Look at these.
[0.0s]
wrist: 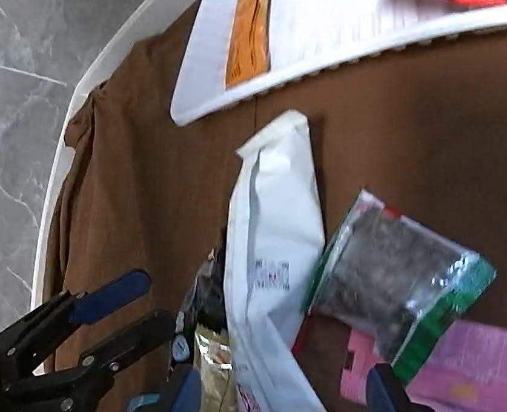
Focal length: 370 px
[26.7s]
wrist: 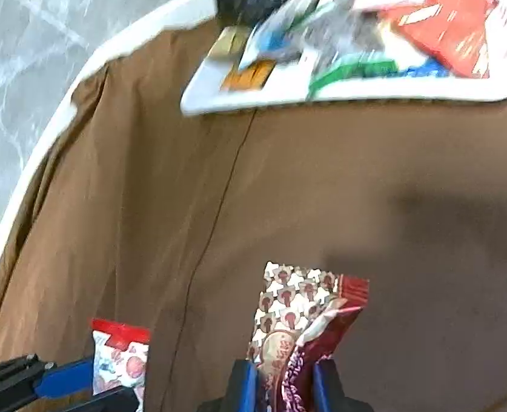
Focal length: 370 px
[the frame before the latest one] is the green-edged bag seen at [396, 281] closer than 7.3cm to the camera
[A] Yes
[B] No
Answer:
B
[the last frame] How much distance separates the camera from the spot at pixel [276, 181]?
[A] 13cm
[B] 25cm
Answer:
B
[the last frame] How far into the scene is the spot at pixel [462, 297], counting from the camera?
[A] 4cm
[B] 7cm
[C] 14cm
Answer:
C
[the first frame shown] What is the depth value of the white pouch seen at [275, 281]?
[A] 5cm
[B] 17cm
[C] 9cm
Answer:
B
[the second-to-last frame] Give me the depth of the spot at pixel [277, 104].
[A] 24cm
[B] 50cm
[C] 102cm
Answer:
A
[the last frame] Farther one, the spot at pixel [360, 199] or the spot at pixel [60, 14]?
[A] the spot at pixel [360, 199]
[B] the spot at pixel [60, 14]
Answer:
B
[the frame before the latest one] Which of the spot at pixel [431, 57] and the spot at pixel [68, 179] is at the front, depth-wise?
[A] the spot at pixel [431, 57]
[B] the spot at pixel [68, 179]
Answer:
A
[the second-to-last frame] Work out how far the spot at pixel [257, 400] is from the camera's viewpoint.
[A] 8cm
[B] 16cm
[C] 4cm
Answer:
B
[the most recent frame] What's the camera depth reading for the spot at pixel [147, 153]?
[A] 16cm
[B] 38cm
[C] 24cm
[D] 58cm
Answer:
B
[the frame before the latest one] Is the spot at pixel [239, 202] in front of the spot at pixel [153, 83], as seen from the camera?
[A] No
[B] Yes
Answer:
B
